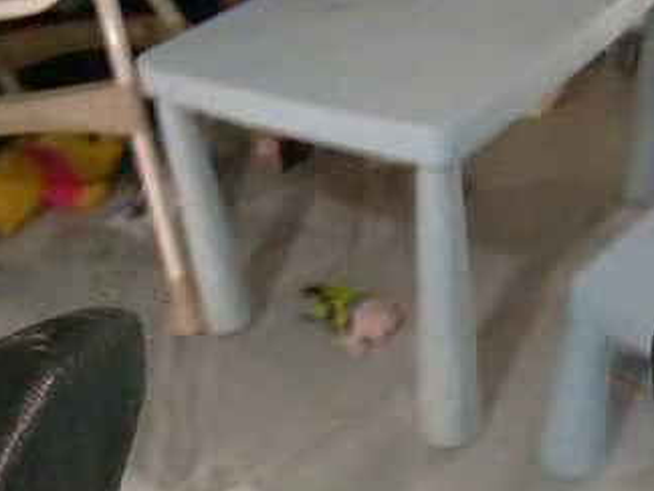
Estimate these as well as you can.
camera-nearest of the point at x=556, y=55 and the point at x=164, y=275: The point at x=556, y=55.
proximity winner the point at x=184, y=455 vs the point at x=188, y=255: The point at x=184, y=455.
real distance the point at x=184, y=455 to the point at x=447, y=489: 359 millimetres.
